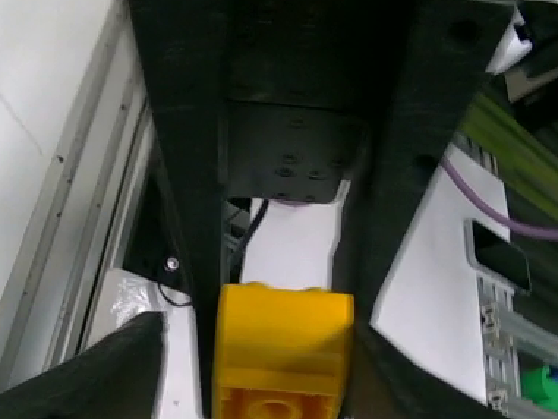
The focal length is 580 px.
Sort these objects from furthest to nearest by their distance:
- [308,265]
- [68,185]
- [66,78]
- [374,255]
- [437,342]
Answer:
[437,342], [308,265], [66,78], [68,185], [374,255]

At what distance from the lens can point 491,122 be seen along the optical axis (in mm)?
3195

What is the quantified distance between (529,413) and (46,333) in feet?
1.973

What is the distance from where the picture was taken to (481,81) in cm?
13.1

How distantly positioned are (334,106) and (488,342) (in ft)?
2.226

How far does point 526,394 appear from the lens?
763mm

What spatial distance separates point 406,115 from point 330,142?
0.044 m

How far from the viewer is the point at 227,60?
13.6 centimetres

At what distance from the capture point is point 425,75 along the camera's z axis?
0.130 m

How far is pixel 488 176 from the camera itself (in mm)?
941

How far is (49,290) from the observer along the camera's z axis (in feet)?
1.401

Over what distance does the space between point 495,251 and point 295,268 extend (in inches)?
15.44

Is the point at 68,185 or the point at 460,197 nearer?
the point at 68,185

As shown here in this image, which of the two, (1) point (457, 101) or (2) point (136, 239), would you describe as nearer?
(1) point (457, 101)

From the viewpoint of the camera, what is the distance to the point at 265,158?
185 mm

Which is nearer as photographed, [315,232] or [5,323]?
[5,323]

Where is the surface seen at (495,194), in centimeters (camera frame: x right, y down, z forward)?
(34.8, -2.4, 93.1)

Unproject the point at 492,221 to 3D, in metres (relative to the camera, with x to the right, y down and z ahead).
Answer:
(0.325, 0.020, 0.878)

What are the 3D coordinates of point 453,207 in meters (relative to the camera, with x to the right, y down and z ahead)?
(0.249, -0.002, 0.827)

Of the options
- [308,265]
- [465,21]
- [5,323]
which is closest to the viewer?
[465,21]

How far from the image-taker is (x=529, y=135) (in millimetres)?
3467

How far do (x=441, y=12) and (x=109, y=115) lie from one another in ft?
1.477

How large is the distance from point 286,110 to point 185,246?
49 mm
